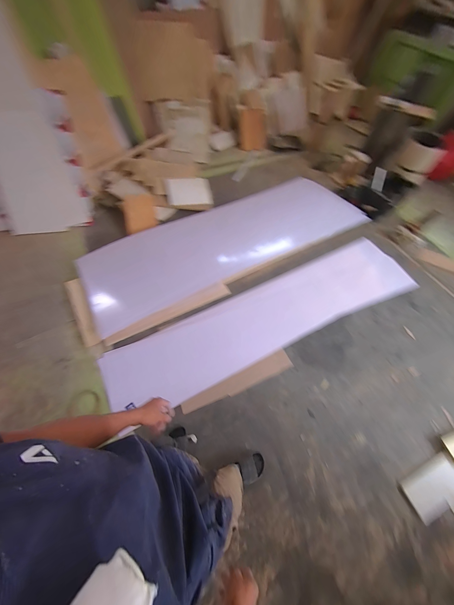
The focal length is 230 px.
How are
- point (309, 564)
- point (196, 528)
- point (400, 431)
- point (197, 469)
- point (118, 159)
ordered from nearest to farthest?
point (196, 528) → point (197, 469) → point (309, 564) → point (400, 431) → point (118, 159)

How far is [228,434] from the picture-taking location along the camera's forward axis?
125.5 centimetres

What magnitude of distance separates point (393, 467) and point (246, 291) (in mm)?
1354

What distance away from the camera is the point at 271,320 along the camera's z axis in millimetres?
1603

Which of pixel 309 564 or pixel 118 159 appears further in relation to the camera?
pixel 118 159

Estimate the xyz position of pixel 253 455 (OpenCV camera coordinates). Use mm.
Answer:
(138, 807, 1191)

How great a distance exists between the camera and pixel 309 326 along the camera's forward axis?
1.599 metres

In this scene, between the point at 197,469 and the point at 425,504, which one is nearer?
the point at 197,469

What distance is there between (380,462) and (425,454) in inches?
11.06

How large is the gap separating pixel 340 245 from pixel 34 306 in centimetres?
246.7

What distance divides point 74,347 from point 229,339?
3.195 feet

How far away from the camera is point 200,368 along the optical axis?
1437mm

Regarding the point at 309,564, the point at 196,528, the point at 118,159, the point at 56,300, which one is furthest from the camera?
the point at 118,159

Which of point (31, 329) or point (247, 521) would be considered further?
point (31, 329)

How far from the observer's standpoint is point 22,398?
129.6 centimetres

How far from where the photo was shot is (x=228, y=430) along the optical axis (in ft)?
4.156

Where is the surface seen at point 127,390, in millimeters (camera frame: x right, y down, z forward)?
(-597, 527, 1355)

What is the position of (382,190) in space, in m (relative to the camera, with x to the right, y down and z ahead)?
(1.505, -1.083, 2.181)

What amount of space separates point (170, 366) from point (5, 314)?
1.200m

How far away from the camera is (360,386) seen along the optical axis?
146.4cm

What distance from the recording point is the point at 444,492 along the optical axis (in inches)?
44.60

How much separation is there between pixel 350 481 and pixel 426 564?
1.504 feet

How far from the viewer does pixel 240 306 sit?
5.378 ft
